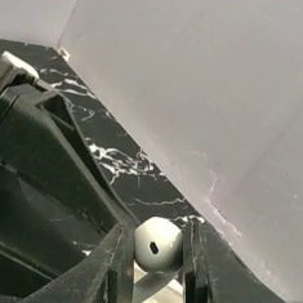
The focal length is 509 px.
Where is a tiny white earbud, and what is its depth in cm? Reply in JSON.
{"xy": [157, 242], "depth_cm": 14.6}
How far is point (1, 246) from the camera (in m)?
0.181
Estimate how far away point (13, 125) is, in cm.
17.2
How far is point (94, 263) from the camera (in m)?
0.107
